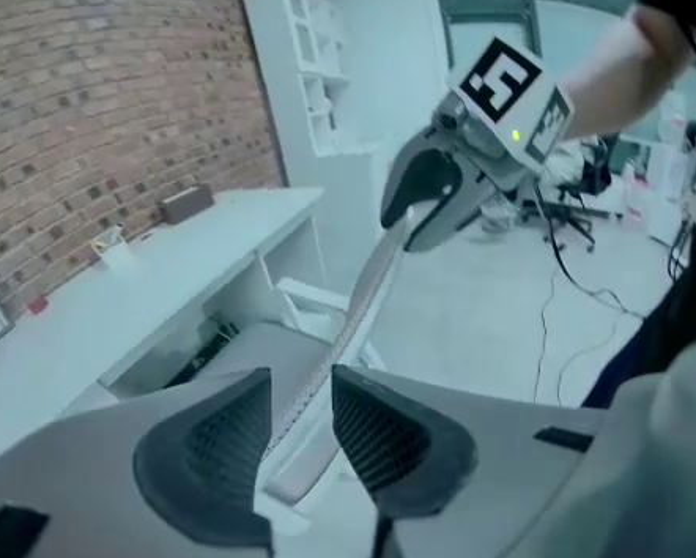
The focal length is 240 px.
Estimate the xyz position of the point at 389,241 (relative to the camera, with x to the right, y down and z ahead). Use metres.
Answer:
(0.042, -0.037, 0.240)

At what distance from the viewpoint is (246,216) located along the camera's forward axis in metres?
0.71

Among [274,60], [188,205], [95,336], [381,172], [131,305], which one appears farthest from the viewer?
[381,172]

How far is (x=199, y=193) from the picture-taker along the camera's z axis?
2.485 ft

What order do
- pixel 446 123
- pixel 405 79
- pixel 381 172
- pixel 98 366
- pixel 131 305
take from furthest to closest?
1. pixel 405 79
2. pixel 381 172
3. pixel 131 305
4. pixel 98 366
5. pixel 446 123

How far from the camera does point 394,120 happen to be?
1.96m

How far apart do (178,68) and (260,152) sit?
67.0 cm

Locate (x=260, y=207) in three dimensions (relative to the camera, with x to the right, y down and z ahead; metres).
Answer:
(-0.299, -0.250, 0.761)

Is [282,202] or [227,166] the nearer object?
[282,202]

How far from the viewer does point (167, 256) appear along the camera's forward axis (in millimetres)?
544

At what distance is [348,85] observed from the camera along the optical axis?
5.809ft

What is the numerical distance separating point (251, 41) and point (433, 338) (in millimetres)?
1954

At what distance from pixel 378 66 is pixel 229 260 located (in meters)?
2.24

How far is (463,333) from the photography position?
116.8cm

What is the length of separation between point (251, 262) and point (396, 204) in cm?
51.3

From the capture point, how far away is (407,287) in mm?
1462

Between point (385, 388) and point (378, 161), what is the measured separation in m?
1.47

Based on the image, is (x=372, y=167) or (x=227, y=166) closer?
(x=227, y=166)

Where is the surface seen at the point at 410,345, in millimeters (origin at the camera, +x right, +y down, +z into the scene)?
(301, 320, 1147)

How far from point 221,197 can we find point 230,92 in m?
0.63

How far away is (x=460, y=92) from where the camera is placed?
162 millimetres

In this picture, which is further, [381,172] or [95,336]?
[381,172]

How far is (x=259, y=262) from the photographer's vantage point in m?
0.66
